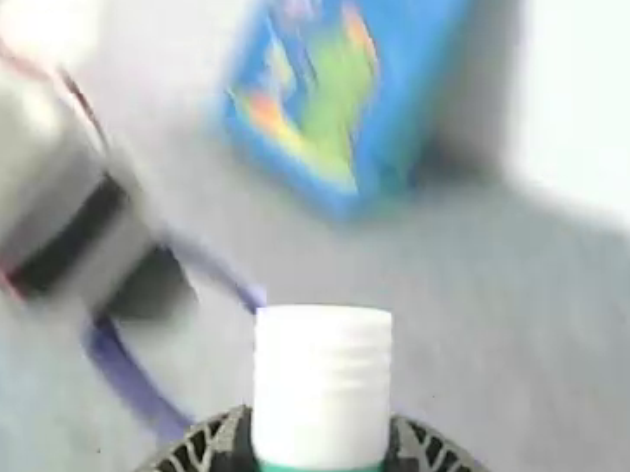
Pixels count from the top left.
Depth reading at the surface at x=578, y=89 (millimeters)?
558 millimeters.
How far apart, point to point, are the surface at x=118, y=431 and the surface at x=578, y=89 (millimeters)?
388 millimeters.
Can you tell if the surface at x=118, y=431 is more than 200 millimeters away from the camera? Answer yes or no.
Yes.
Tell me how far into the scene the surface at x=537, y=19 sits, measured from the camera. Report lengths in millimeters.
566 millimeters.
how far away is the surface at x=347, y=405 from the camera in this shot
Report lengths in millimeters.
115 millimeters.
What's the camera's distance to the surface at x=71, y=118 (millimeters)?
170 millimeters.
the depth at the surface at x=552, y=230 (millimeters)?
542 millimeters.
